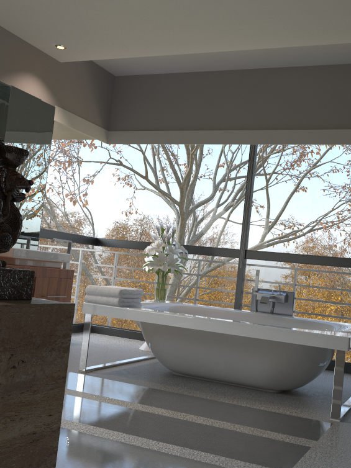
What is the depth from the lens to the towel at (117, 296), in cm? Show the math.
Edges: (85, 292), (141, 299)
Real span across the line of sight ≈ 42.4 cm
Span in the image = √((141 − 85)² + (299 − 292)²) = 56 px
Focal length ≈ 550 px
Distance = focal length × real span / span in the image = 550 × 42.4 / 56 = 416.4 cm
